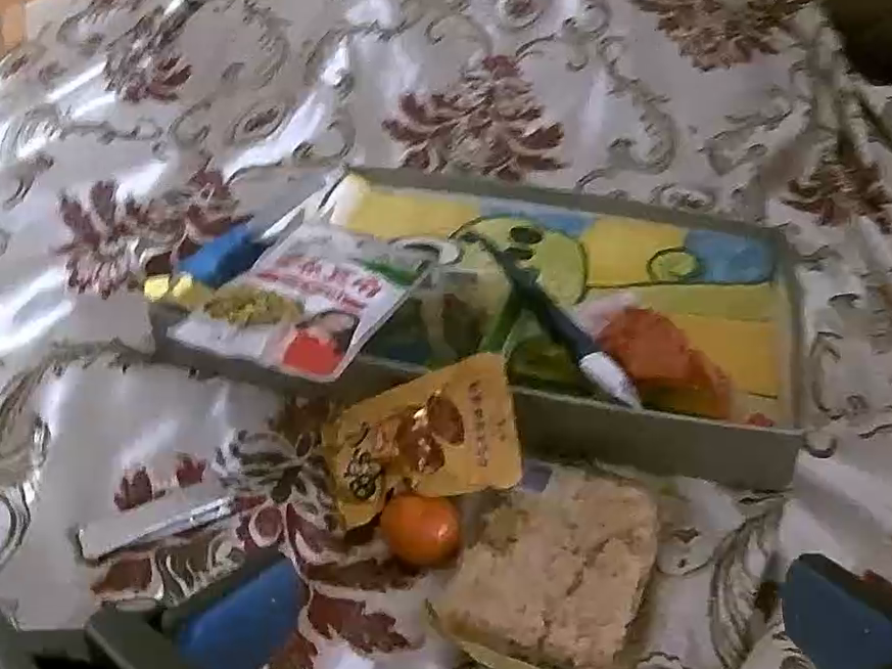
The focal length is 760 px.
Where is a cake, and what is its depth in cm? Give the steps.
Position in the image: (561, 581)
Opposite edges: (475, 540), (646, 592)
Apparent span = √((646 − 475)² + (592 − 540)²) = 179 px
True span ≈ 7.3 cm
Depth = focal length × true span / apparent span = 760 × 7.3 / 179 = 31.0 cm
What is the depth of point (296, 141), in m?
0.599
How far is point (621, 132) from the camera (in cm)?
65.8
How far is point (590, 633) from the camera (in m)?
0.274
